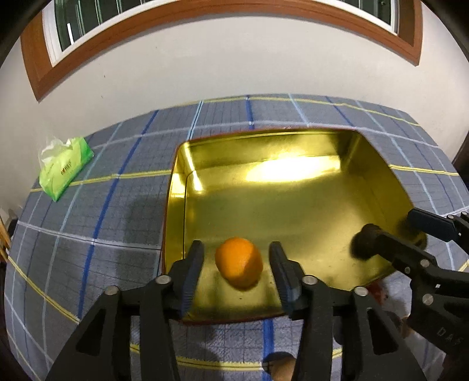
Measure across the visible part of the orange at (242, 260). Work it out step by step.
Real span ≈ 3.5 cm
Edge pixels: (222, 277), (257, 248)
Apparent span = √((257 − 222)² + (277 − 248)²) = 45 px
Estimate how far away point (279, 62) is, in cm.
40.2
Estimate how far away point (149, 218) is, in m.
0.19
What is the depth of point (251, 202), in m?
0.20
